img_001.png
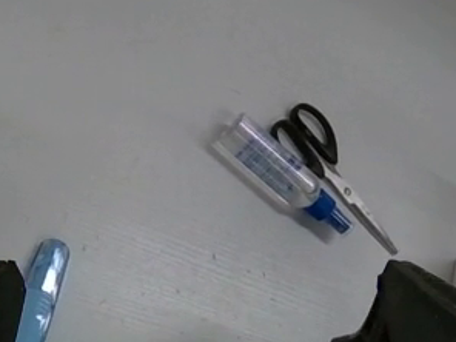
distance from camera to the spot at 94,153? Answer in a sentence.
It's 438 millimeters away.
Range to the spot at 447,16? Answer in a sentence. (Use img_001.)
It's roughly 697 millimeters from the lens.
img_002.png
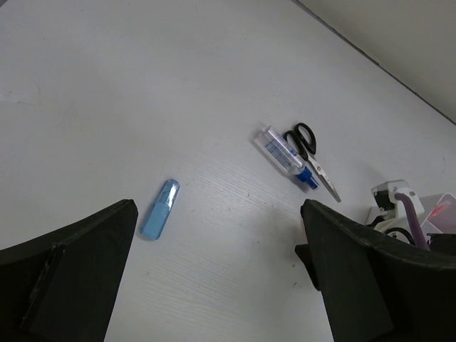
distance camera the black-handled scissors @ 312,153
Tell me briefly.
Approximately 491 millimeters.
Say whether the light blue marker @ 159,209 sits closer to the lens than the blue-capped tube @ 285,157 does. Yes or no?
yes
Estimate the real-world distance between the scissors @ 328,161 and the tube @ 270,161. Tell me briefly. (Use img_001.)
Somewhere around 76 millimeters.
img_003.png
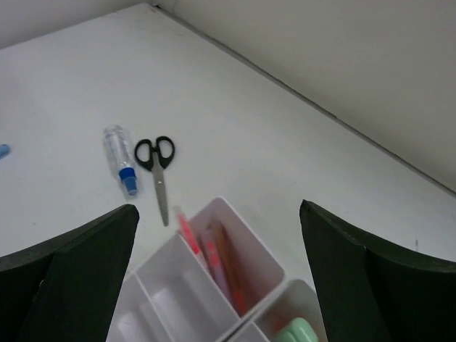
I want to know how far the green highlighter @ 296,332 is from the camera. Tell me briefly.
210 millimeters or so.
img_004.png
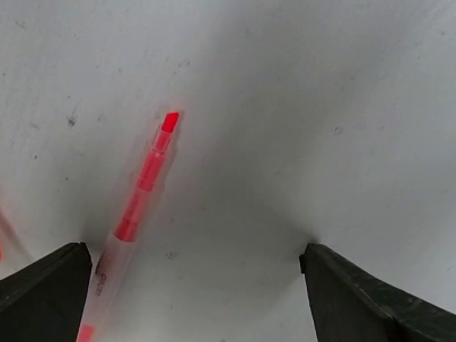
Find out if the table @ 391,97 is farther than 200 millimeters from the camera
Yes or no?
no
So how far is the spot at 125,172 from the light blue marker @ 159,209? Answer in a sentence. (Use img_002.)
I get 69 millimeters.
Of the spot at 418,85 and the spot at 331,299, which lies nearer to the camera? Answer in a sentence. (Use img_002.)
The spot at 331,299 sits closer.
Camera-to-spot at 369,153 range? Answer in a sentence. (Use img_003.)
I'd estimate 479 millimeters.
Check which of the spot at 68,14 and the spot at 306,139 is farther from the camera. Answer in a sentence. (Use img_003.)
The spot at 68,14 sits farther back.
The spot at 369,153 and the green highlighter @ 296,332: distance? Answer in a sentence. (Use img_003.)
I get 360 millimeters.
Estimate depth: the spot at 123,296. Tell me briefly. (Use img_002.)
Looks like 339 millimeters.
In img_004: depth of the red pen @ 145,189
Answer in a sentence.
That's 127 millimeters.
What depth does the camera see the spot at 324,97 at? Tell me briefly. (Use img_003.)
Depth: 547 millimeters.
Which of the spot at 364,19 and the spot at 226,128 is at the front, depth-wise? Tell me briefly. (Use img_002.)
Looks like the spot at 226,128.
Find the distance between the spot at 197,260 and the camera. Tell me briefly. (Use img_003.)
Estimated at 246 millimeters.
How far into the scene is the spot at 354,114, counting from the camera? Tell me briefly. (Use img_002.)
Looks like 560 millimeters.
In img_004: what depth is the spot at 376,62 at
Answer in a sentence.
The depth is 112 millimeters.
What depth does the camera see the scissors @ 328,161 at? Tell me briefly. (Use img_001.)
Roughly 531 millimeters.
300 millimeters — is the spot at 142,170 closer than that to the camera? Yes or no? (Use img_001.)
no
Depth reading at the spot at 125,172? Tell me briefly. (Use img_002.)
Maybe 373 millimeters.
